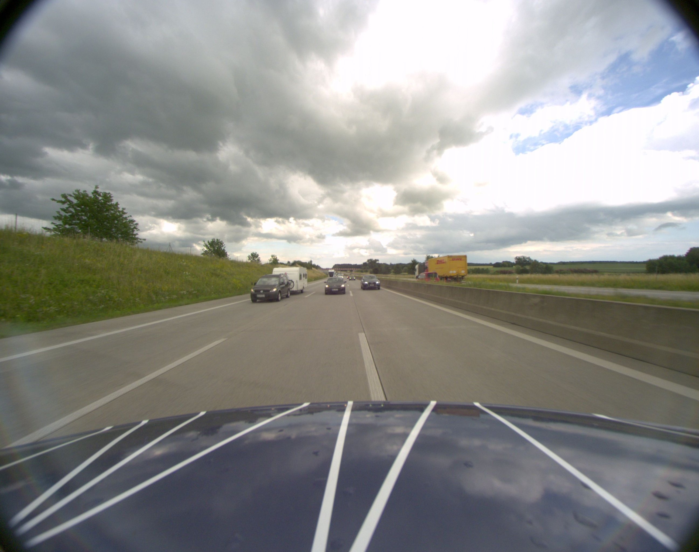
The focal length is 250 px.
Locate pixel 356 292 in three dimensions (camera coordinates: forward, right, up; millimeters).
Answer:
(23141, 575, -1280)

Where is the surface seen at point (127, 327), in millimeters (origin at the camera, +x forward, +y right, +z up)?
(8876, -8076, -1762)

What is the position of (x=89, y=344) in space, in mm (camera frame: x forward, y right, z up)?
(6633, -7050, -1782)

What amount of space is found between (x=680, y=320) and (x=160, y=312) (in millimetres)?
17395

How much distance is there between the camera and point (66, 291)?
514 inches

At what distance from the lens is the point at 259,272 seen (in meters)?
50.8

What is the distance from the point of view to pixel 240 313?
11795 mm

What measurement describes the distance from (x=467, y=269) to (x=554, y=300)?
25.0 metres

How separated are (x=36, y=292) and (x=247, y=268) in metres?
36.6

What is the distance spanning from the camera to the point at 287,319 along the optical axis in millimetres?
9489

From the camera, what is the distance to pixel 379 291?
2307 centimetres

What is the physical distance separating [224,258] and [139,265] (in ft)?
79.7

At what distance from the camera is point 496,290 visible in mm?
10313

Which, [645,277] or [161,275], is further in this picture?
[645,277]

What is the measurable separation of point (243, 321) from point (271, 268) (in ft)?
184

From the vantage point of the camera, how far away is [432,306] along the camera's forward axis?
39.1 ft

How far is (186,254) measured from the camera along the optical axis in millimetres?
34148

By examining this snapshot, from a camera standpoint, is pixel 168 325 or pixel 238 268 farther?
pixel 238 268

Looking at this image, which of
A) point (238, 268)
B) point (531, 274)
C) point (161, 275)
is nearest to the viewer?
point (161, 275)

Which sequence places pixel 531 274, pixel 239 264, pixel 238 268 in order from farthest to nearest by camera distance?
pixel 239 264 → pixel 238 268 → pixel 531 274

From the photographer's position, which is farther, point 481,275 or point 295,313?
point 481,275

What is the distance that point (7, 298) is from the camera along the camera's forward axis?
10.7m

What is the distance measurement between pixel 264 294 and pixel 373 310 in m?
7.34
